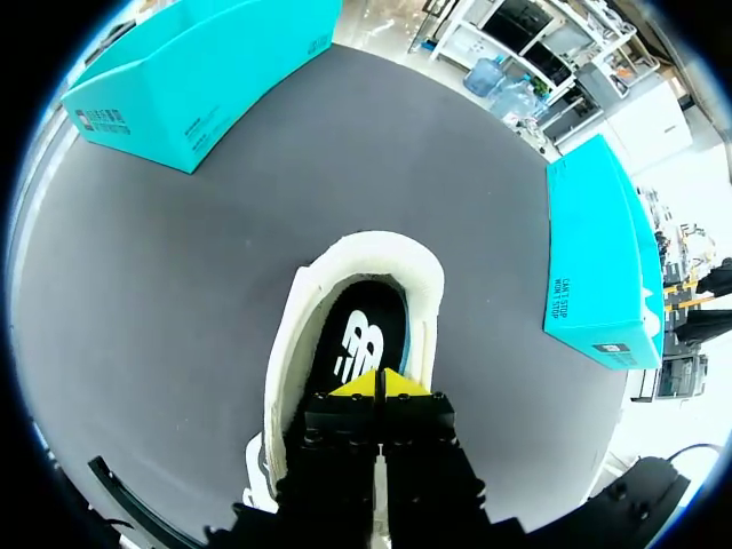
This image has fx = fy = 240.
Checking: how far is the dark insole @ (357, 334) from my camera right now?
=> 4.9 in
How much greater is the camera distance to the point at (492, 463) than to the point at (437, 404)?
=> 5.0 in
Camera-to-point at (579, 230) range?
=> 9.1 in
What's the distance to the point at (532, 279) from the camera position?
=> 10.1 in
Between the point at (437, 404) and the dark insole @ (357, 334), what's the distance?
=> 2.5 in
